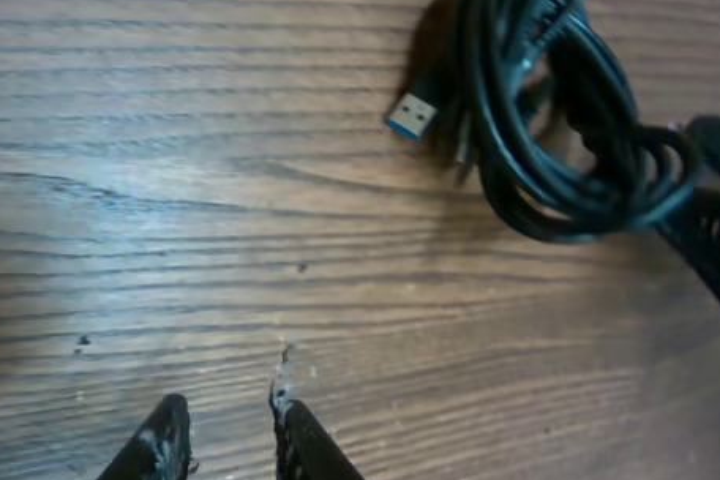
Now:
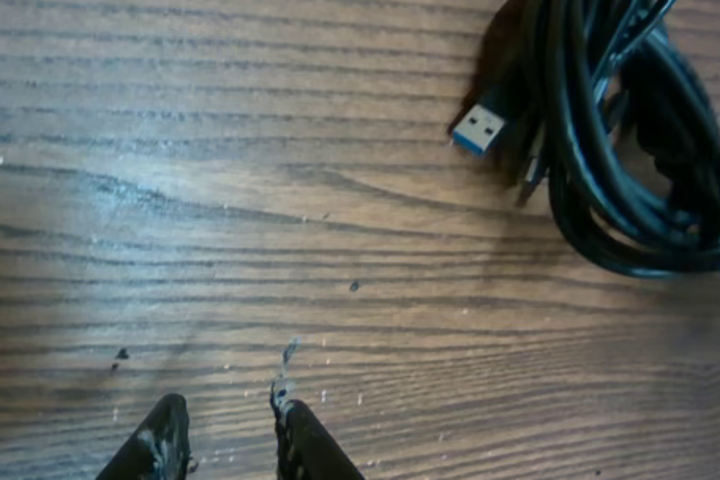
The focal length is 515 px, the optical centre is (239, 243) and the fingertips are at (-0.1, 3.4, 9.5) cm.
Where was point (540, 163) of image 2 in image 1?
[469, 145]
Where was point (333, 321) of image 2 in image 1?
[284, 301]
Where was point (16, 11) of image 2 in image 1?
out of view
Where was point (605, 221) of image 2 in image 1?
[530, 196]
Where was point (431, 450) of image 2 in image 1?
[386, 417]
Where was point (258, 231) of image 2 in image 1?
[206, 220]
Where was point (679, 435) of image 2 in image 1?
[624, 392]
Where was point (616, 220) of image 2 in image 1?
[537, 193]
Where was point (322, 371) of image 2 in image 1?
[276, 348]
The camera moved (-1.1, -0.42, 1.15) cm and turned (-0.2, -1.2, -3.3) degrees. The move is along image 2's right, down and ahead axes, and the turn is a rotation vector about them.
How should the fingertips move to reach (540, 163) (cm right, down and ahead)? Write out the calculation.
Match in image 1: (469, 145)
Lens distortion: small
Corrected for the turn = (469, 145) rotated by (0.2, 1.2, 3.3) degrees = (488, 156)
Parallax in x = 488 - 540 = -52 px
Pixels from centre = 488 - 239 = 249 px
Depth = (focal length * move right - pixels from centre * move ahead) / parallax = (515 * (-1.1) - 249 * 1.15) / (-52) = (-566.5 - 286.35) / (-52) = -852.85 / (-52) = 16.4 cm
Right of the camera = (x - centre x) * depth / focal length = (540 - 239) * 16.4 / 515 = 9.6 cm
Down from the camera = (y - centre y) * depth / focal length = (163 - 243) * 16.4 / 515 = -2.5 cm
From the fingertips = (right, down, depth) - fingertips = (9.6, -2.5, 16.4) - (-0.1, 3.4, 9.5) = (9.7, -5.9, 6.9) cm
Would closing now pinch that exact spot? no
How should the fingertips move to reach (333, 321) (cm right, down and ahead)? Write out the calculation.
Match in image 1: (284, 301)
Lens distortion: small
Corrected for the turn = (284, 301) rotated by (0.2, 1.2, 3.3) degrees = (291, 302)
Parallax in x = 291 - 333 = -42 px
Pixels from centre = 291 - 239 = 52 px
Depth = (focal length * move right - pixels from centre * move ahead) / parallax = (515 * (-1.1) - 52 * 1.15) / (-42) = (-566.5 - 59.8) / (-42) = -626.3 / (-42) = 14.9 cm
Right of the camera = (x - centre x) * depth / focal length = (333 - 239) * 14.9 / 515 = 2.7 cm
Down from the camera = (y - centre y) * depth / focal length = (321 - 243) * 14.9 / 515 = 2.3 cm
From the fingertips = (right, down, depth) - fingertips = (2.7, 2.3, 14.9) - (-0.1, 3.4, 9.5) = (2.8, -1.1, 5.4) cm
Would closing now pinch that exact spot? no
